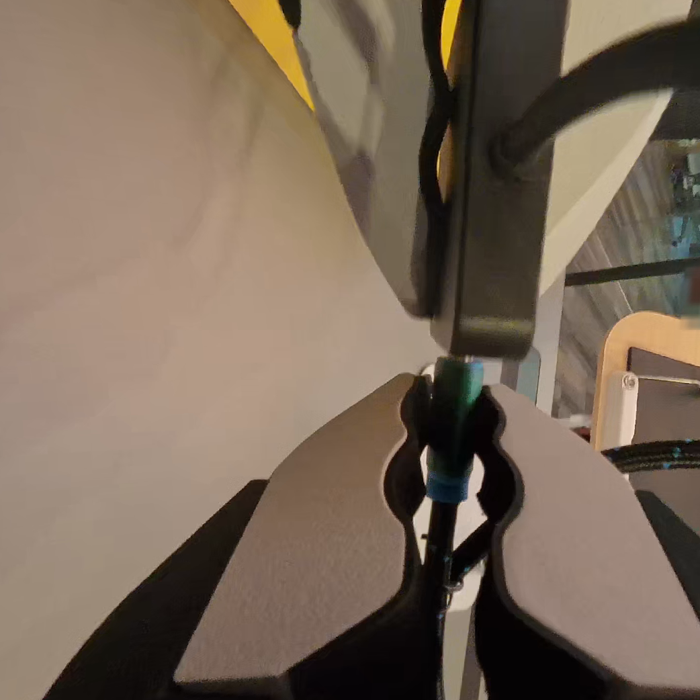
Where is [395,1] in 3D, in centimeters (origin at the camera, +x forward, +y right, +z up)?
(9.9, 0.9, 5.6)

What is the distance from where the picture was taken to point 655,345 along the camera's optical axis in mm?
423

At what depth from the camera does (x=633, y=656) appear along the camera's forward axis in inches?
2.18

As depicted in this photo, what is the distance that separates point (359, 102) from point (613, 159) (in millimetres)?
47

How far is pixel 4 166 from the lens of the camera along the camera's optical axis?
0.867 ft

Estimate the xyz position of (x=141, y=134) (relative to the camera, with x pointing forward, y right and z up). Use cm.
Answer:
(31.2, -9.5, 10.1)

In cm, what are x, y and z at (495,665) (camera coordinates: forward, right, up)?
(6.9, 2.1, -4.5)

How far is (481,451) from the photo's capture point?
11.7 centimetres

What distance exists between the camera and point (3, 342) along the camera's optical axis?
0.835 feet

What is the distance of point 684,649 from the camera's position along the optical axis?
0.055 metres

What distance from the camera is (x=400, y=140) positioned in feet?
0.345

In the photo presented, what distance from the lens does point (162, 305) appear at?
30.9cm

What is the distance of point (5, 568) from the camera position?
0.243 metres
